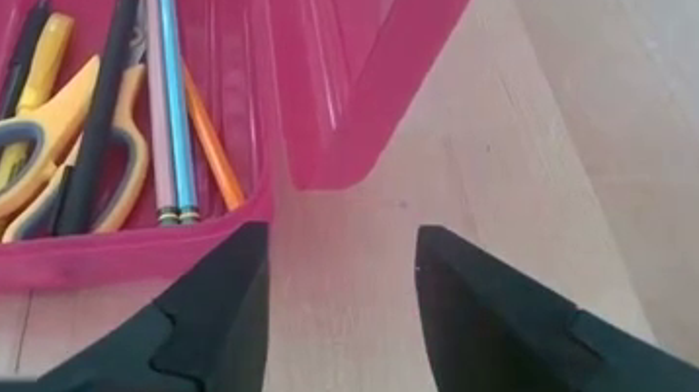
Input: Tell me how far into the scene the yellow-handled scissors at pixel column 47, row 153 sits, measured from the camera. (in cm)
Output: about 24.6 centimeters
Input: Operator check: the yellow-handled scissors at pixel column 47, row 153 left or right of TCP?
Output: left
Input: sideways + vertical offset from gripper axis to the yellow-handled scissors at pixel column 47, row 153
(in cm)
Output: 10.3 centimeters to the left / 2.8 centimeters down
